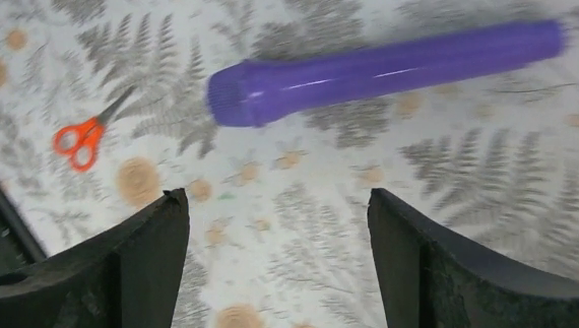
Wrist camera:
Input: Say the depth of the surface at 272,190.
(A) 336.2 centimeters
(B) 73.2 centimeters
(C) 156.9 centimeters
(D) 34.2 centimeters
Output: D
Input: With the surface at 399,274 as zero, what's the depth of the surface at 100,106?
(A) 26.1 centimeters
(B) 17.5 centimeters
(C) 39.0 centimeters
Output: A
Input: closer one? the surface at 151,306 / the surface at 429,19
(A) the surface at 429,19
(B) the surface at 151,306
Output: B
Input: From the viewpoint of this shot, is the surface at 309,50 under 60 centimeters away?
(A) No
(B) Yes
Output: B
Input: I'd like the distance from the camera to the surface at 335,44.
(A) 32.2 centimeters
(B) 46.5 centimeters
(C) 67.0 centimeters
(D) 22.3 centimeters
Output: A
Input: Compute the norm of the vector from the surface at 100,106 to the surface at 335,44.
(A) 20.6 centimeters
(B) 30.4 centimeters
Output: A
